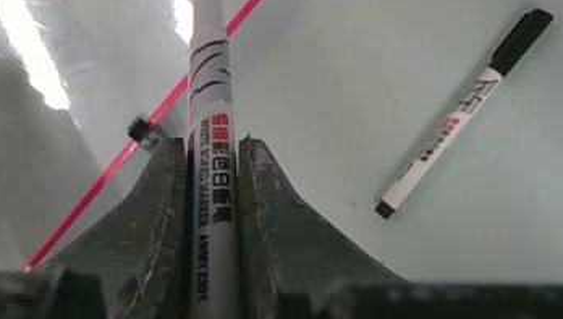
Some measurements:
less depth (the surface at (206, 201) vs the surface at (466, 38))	the surface at (206, 201)
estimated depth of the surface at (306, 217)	4.0 inches
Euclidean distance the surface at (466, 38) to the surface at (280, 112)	4.6 inches
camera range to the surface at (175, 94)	16.9 inches
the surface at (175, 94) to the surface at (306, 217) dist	13.3 inches
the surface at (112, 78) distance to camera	16.4 inches
